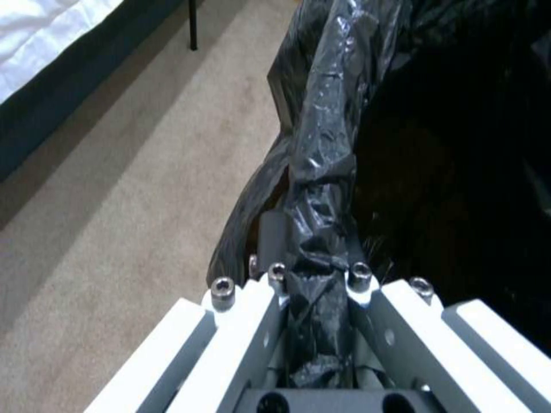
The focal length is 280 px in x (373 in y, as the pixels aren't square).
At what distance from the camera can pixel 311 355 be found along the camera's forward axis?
3.46 inches

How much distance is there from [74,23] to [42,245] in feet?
1.24

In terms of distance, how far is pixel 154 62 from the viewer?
0.98 metres

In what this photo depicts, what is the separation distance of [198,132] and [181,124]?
57 millimetres

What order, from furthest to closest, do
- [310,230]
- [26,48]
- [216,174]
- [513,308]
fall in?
[216,174] > [26,48] > [513,308] > [310,230]

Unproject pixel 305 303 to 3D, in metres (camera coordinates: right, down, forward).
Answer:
(0.010, 0.023, 0.090)

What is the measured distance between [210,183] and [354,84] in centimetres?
70.0

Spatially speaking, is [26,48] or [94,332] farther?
[94,332]

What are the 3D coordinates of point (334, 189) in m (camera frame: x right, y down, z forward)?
(0.022, -0.004, 0.104)

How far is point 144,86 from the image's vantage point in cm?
91.3

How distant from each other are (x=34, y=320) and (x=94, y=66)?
39.5 cm

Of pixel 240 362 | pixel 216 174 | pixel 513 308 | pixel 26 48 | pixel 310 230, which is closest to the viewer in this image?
pixel 240 362

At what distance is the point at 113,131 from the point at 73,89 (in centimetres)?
27.5

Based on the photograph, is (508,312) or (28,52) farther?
(28,52)

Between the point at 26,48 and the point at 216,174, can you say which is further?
the point at 216,174

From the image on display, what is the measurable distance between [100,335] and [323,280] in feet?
2.01

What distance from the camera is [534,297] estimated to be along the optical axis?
0.702 ft

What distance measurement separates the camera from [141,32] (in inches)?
27.11

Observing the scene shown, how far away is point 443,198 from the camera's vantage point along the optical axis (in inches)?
9.78

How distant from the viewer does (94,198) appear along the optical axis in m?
0.69

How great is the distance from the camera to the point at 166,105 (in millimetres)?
895

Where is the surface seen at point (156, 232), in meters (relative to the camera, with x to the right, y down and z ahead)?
(-0.290, 0.048, 0.683)

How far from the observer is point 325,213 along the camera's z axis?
10.1 cm
